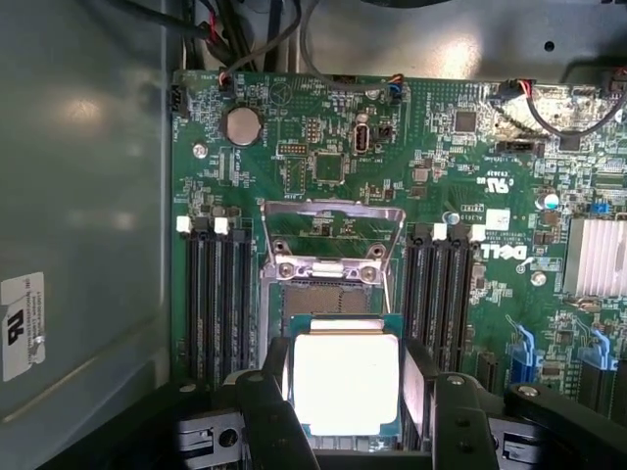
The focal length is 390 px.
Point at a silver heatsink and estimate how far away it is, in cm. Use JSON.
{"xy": [595, 273], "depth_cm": 20.5}
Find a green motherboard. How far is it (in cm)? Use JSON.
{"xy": [292, 166], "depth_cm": 21.5}
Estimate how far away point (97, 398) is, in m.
0.161
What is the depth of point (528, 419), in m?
0.094
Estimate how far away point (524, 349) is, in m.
0.210
